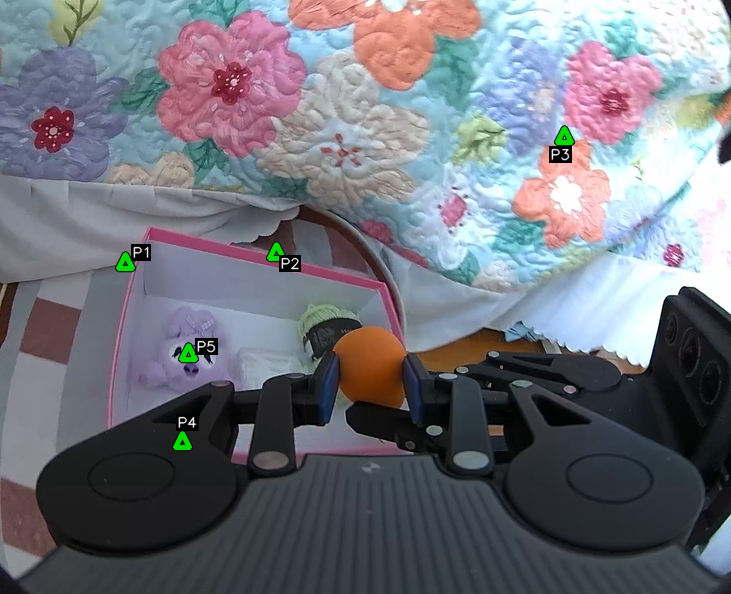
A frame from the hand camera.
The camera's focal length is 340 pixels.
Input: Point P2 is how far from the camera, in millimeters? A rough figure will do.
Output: 461 millimetres
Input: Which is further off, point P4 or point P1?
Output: point P1
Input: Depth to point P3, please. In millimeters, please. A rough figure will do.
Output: 365 millimetres
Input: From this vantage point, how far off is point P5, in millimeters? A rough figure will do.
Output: 295 millimetres
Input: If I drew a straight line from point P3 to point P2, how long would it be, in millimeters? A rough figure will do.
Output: 426 millimetres
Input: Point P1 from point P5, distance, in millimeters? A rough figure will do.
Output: 144 millimetres
